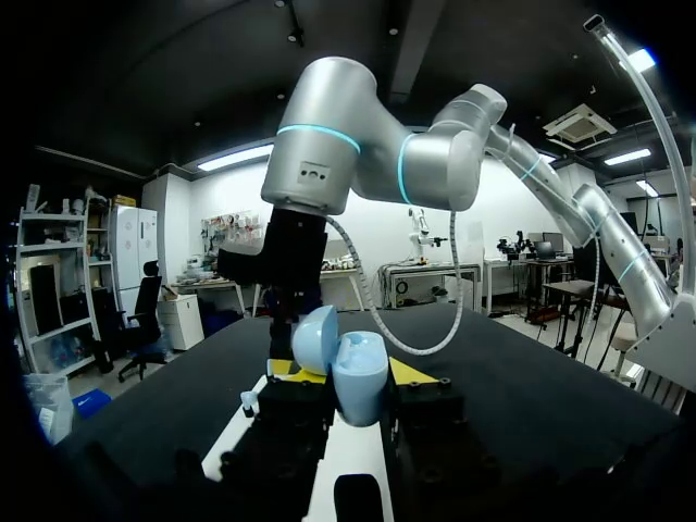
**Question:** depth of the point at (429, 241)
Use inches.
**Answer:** ~101.2 in.

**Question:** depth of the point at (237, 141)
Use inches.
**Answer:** ~97.8 in.

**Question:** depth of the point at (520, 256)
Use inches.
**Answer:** ~99.3 in.

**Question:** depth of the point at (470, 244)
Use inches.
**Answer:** ~111.8 in.

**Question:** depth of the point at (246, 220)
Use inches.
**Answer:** ~116.9 in.

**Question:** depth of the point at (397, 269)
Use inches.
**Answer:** ~90.6 in.

